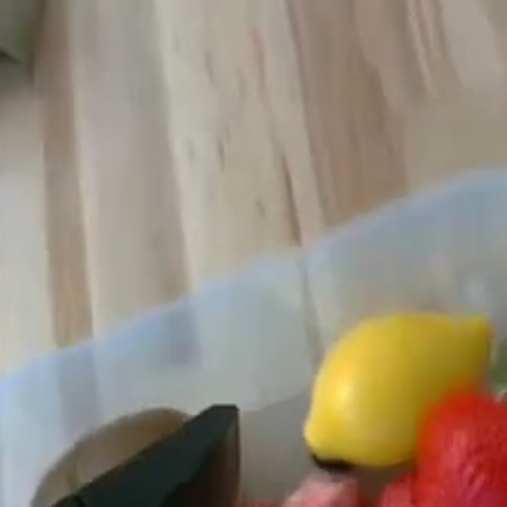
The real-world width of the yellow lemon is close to 3 cm.
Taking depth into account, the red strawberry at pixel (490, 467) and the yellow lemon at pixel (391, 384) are 4 cm apart.
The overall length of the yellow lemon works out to 5 cm.
